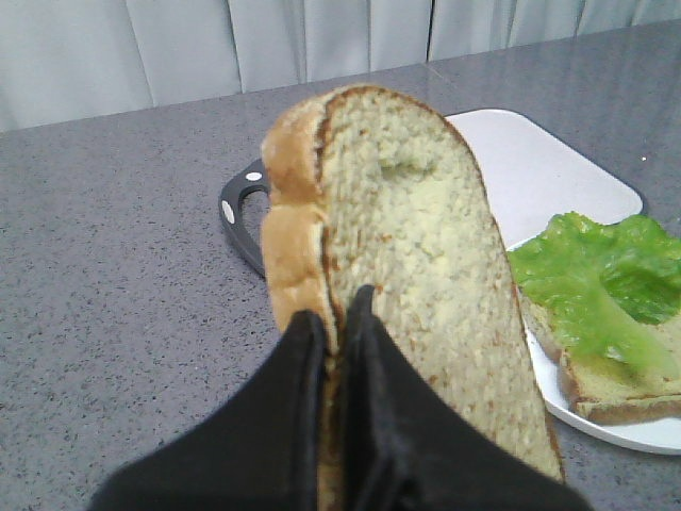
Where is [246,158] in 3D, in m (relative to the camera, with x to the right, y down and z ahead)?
(-0.103, -0.080, 0.565)

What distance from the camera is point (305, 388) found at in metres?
0.09

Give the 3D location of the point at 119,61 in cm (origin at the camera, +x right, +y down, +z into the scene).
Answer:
(-26.7, -20.5, 63.3)

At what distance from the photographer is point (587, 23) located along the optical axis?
0.84 metres

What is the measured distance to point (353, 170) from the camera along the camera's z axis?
13.4cm

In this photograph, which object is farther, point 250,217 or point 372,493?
point 250,217

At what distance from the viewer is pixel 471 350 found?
6.21 inches

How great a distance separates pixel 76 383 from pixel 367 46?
1.905 feet

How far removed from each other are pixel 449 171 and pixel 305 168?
0.207ft

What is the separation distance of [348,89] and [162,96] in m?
0.60

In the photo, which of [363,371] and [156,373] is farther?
[156,373]

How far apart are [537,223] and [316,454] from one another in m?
0.40

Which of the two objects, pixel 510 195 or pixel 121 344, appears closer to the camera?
pixel 121 344

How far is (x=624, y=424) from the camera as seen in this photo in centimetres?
29.0

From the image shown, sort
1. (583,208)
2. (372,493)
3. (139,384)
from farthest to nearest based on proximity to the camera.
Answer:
(583,208), (139,384), (372,493)

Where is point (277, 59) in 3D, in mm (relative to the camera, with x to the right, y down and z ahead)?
(-85, -230, 696)

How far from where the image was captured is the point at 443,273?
0.16 meters

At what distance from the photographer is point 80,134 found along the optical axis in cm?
62.0

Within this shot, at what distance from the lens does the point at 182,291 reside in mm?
403

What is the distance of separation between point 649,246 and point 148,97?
0.58m

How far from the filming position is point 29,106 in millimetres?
632

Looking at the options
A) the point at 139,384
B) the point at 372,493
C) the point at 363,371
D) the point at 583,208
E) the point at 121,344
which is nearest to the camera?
the point at 372,493

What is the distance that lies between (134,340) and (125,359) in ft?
0.06
